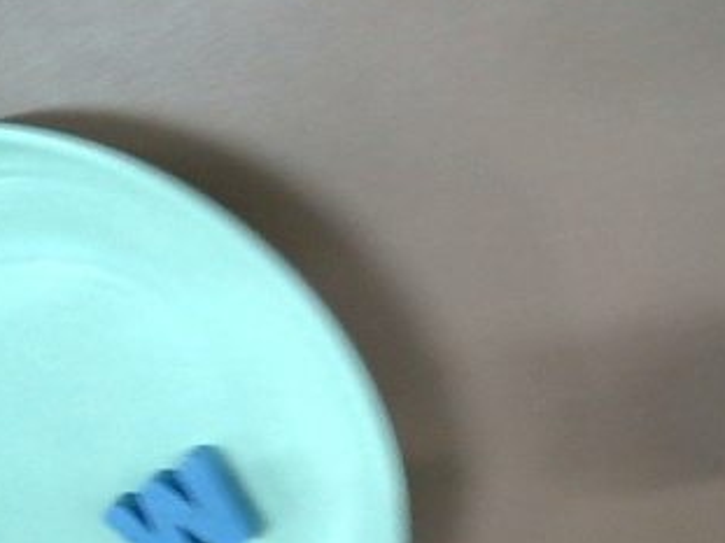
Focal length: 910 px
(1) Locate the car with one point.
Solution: Not found
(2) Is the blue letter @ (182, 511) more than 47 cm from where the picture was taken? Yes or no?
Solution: No
